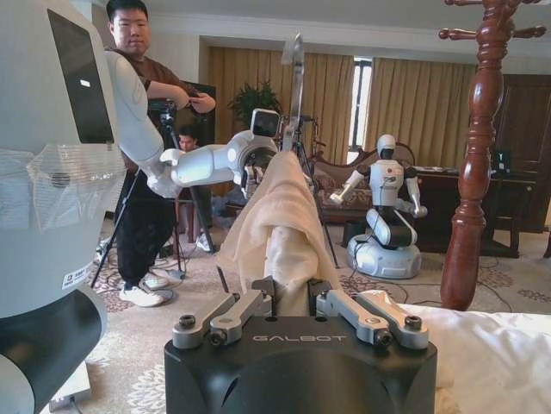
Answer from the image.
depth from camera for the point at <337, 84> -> Roughly 4990mm
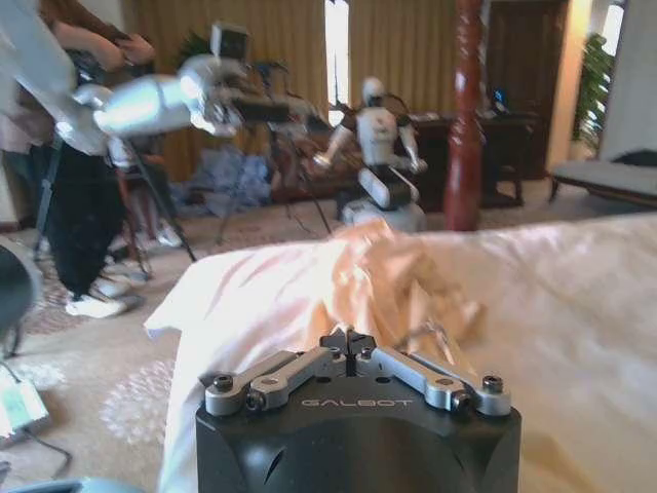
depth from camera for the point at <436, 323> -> Roughly 522mm
